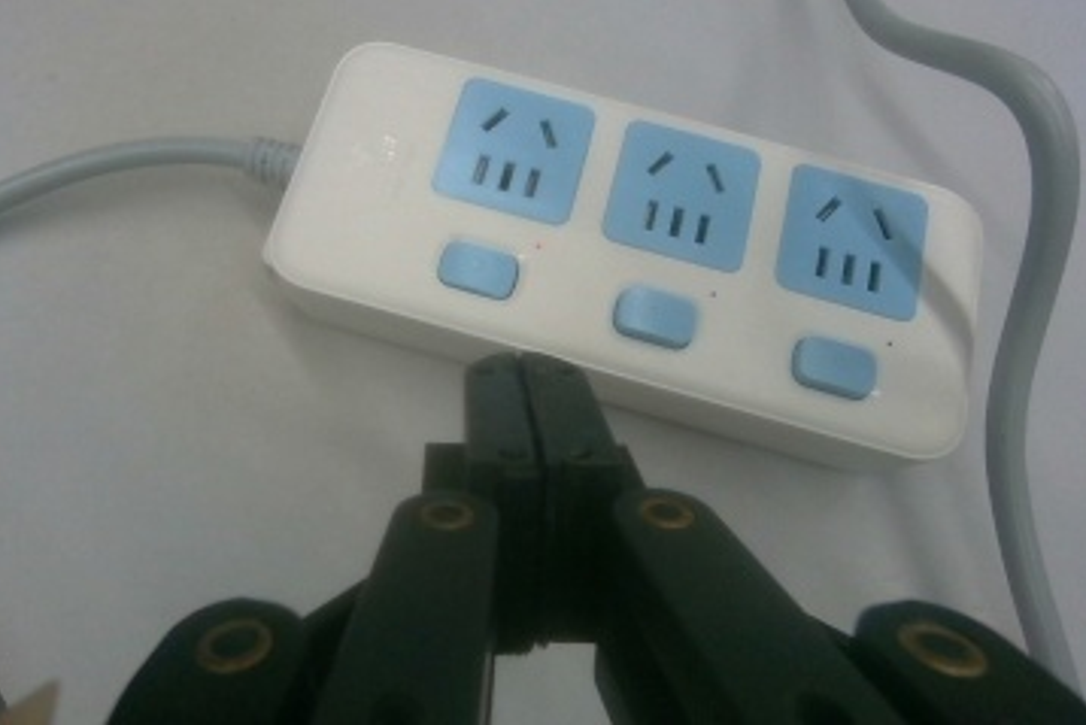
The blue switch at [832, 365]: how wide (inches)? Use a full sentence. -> The breadth of the blue switch at [832, 365] is about 0.5 inches.
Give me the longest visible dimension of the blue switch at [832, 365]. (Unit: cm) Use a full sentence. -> End to end, the blue switch at [832, 365] spans about 1.9 centimetres.
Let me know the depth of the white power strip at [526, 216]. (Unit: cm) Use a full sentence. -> Along the camera's viewing axis, the white power strip at [526, 216] is 15.7 centimetres out.
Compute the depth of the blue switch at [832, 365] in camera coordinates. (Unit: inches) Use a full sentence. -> The z-distance from the camera to the blue switch at [832, 365] is 5.8 inches.
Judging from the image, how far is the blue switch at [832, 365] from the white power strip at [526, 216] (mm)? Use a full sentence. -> Measured point to point, the blue switch at [832, 365] and the white power strip at [526, 216] are 77 millimetres apart.
